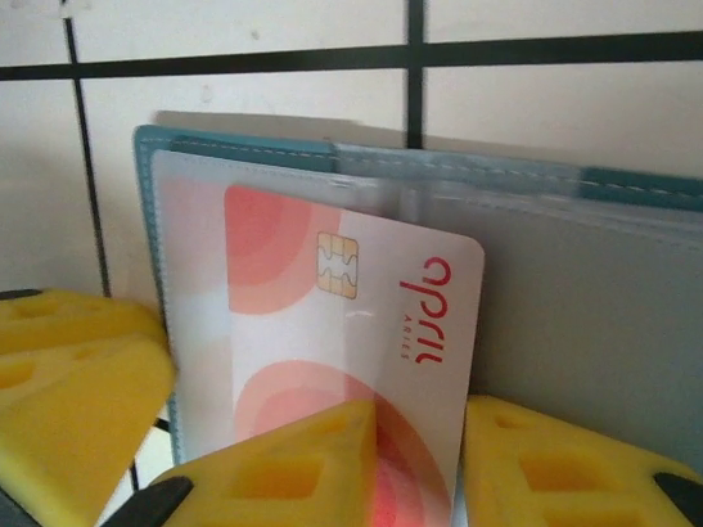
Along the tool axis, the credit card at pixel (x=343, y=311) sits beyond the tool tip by 0.3in.
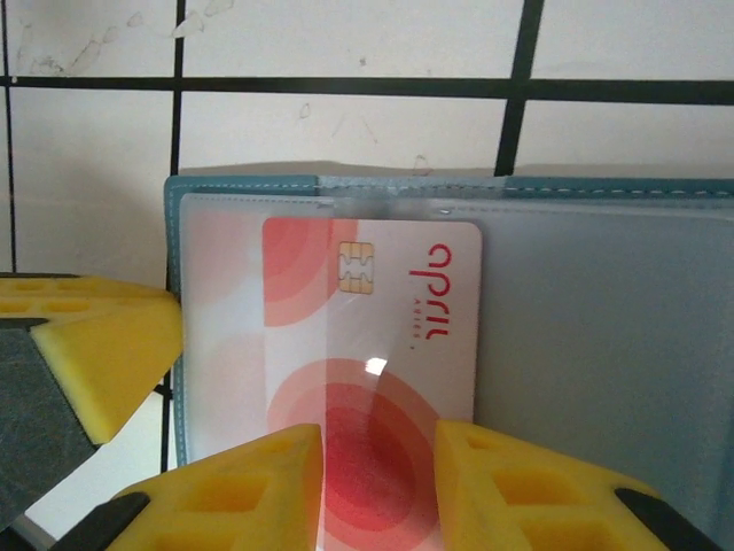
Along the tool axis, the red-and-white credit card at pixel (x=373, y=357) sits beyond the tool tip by 0.6in.
